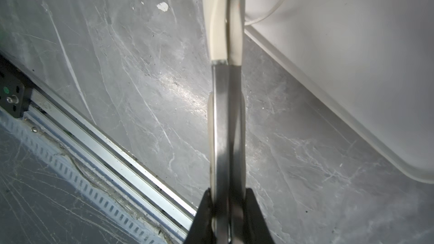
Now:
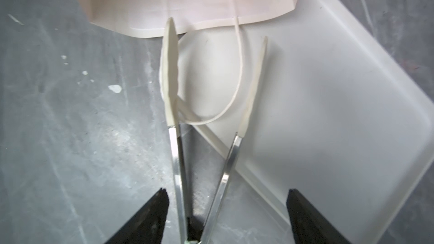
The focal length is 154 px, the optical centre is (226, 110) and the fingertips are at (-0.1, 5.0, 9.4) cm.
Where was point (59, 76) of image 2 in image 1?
[117, 5]
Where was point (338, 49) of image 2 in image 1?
out of view
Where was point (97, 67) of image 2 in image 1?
out of view
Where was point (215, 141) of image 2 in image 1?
[269, 47]
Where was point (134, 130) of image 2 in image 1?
[187, 48]
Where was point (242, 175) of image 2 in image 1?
[303, 85]
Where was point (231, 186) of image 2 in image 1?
[287, 97]
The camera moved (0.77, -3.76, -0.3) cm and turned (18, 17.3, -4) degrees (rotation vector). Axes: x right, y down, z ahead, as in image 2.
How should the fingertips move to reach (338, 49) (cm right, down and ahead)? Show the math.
Same point in image 1: out of view, so can't triangulate
Depth by eye ~ 19.4 cm
Right of the camera ~ 14.1 cm
Down from the camera ~ -7.1 cm
From the fingertips = (right, down, depth) - fingertips = (14.1, -7.1, 19.4) - (-0.1, 5.0, 9.4) = (14.2, -12.1, 10.0) cm
Between the fingers? no
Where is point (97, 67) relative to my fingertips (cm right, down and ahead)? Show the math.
Same point in image 1: out of view, so can't triangulate
Depth by eye ~ 17.0 cm
Right of the camera ~ -14.5 cm
Down from the camera ~ -4.4 cm
From the fingertips = (right, down, depth) - fingertips = (-14.5, -4.4, 17.0) - (-0.1, 5.0, 9.4) = (-14.4, -9.4, 7.6) cm
Between the fingers? no
